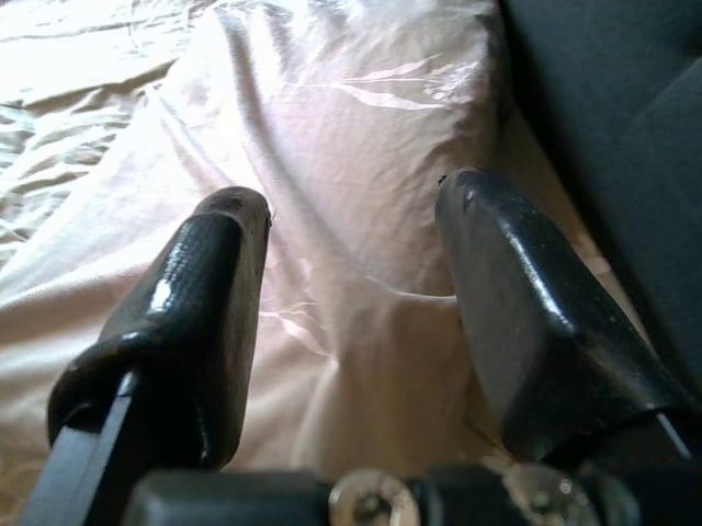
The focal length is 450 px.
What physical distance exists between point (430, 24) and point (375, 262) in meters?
0.265

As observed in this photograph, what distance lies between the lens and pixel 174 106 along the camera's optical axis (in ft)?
1.358

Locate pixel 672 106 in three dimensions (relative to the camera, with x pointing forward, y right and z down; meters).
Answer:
(0.290, 0.215, -0.100)

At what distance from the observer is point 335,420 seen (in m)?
0.195

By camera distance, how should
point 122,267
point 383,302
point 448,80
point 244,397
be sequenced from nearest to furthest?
point 244,397, point 383,302, point 122,267, point 448,80

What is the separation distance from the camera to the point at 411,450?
212mm

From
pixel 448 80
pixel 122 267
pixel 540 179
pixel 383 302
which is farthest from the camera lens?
pixel 540 179

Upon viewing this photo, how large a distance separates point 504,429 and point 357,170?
0.257 metres

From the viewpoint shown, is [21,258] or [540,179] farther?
[540,179]

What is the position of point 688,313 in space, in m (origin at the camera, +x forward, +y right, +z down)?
(0.303, 0.236, 0.038)

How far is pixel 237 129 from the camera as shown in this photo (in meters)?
0.369

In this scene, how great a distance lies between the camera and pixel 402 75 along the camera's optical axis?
1.214ft

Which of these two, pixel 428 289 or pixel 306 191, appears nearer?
pixel 428 289

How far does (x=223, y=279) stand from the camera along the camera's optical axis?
0.205 ft

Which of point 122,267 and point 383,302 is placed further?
point 122,267

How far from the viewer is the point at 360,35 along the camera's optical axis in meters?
0.420

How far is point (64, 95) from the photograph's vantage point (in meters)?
0.644

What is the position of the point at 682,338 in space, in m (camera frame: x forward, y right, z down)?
(0.314, 0.240, 0.057)

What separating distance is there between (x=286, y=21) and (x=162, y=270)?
48.3 centimetres

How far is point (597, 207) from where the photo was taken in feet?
1.280

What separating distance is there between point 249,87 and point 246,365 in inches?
15.08

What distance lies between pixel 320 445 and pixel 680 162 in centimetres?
28.9

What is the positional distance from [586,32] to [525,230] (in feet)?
1.266
